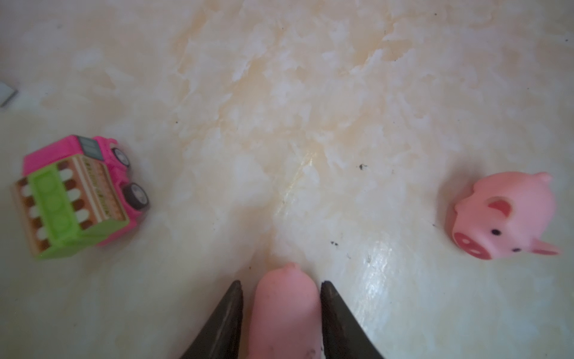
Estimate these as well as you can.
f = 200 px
[request] From the wrist camera's view, toward which side should the pink truck seen at [81, 196] be moved to get in line with the gripper? Format: JSON
[reply] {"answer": "right"}
[request] Considering the location of the pink truck seen at [81, 196], what displacement along the camera's left/right, up/down and forward/back would the pink pig seen at [285, 310] need to reach it? [centimeters] No need to be exact. Use signs: + is right and down and forward. Format: JSON
[reply] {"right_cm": -8, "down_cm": -4, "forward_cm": -1}
